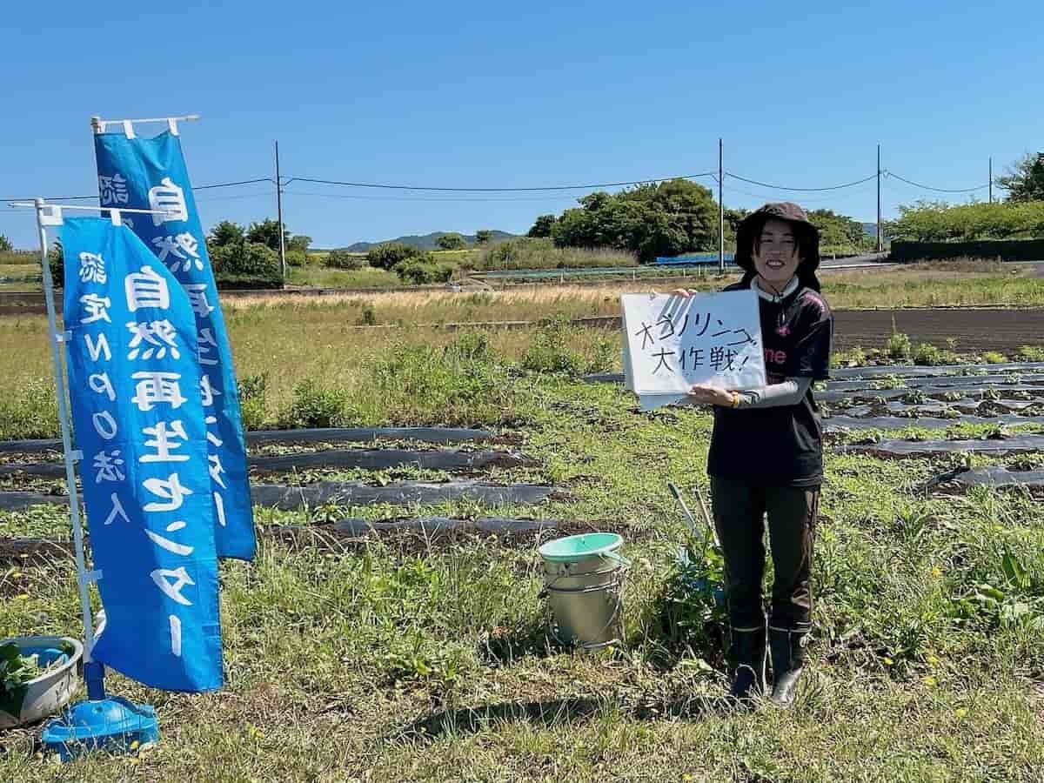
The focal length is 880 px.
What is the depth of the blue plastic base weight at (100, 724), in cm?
283.2
